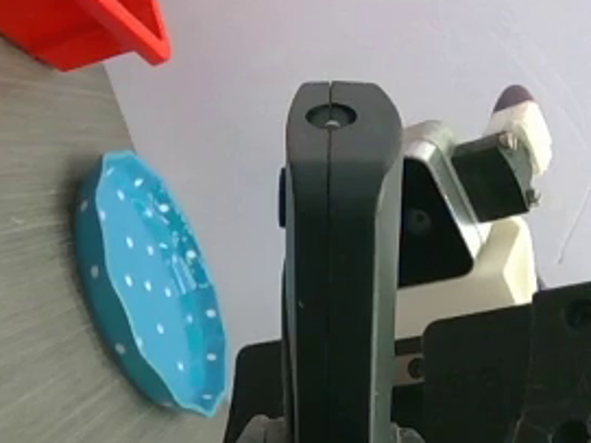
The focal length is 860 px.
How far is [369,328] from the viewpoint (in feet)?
0.31

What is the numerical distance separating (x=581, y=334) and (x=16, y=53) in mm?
471

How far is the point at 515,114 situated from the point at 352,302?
188 mm

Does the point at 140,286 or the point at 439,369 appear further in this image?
the point at 140,286

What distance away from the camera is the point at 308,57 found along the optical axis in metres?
0.74

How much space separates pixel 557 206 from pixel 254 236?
0.26 metres

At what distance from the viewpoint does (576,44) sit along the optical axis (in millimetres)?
716

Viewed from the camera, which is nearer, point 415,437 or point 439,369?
point 415,437

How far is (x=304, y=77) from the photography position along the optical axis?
0.74 meters

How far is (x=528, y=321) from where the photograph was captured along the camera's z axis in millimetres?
213

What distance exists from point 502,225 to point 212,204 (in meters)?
0.52

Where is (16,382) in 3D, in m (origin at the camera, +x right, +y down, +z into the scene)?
(-0.139, 0.081, 0.429)

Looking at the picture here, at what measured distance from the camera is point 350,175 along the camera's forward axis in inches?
3.54

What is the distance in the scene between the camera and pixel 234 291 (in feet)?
2.49

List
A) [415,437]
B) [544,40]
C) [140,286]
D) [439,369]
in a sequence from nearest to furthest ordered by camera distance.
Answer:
1. [415,437]
2. [439,369]
3. [140,286]
4. [544,40]

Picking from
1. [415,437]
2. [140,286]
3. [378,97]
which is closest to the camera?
[378,97]

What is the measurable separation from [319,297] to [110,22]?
0.48m

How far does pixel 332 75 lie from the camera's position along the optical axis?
2.428 ft

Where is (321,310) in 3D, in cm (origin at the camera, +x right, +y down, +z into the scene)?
(0.3, 1.0, 9.3)

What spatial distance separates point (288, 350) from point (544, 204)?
661mm

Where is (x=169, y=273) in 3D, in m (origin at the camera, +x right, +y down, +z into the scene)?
(-0.096, 0.042, 0.669)

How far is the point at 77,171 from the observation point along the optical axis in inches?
23.66

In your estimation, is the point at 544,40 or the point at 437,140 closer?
the point at 437,140
